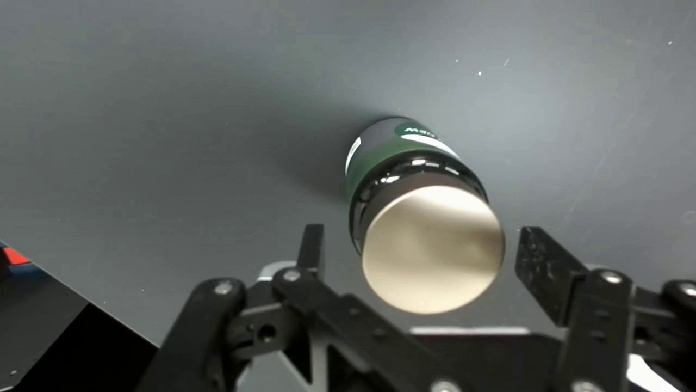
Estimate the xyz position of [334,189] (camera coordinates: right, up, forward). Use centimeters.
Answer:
(-1.1, 0.6, 26.5)

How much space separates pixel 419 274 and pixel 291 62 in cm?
15.0

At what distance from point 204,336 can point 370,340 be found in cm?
3.8

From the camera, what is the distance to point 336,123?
0.249m

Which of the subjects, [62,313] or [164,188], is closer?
[164,188]

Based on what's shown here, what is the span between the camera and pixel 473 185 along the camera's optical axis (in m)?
0.163

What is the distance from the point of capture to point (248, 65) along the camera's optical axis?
0.769 ft

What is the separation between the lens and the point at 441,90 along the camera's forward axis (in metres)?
0.243

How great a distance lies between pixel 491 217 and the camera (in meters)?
0.144

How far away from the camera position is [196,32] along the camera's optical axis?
0.227 m

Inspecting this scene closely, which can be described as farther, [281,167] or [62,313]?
[62,313]

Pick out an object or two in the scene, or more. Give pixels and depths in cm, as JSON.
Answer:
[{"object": "bottle", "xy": [402, 147], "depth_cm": 18.3}]

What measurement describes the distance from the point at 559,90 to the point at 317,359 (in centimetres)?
22.7

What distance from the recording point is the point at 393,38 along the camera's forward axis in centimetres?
23.2

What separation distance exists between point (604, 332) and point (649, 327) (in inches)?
1.53

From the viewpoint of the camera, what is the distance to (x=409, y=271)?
0.495 feet

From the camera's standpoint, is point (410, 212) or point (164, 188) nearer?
point (410, 212)

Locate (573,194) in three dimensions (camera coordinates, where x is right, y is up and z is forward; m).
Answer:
(0.152, 0.002, 0.273)
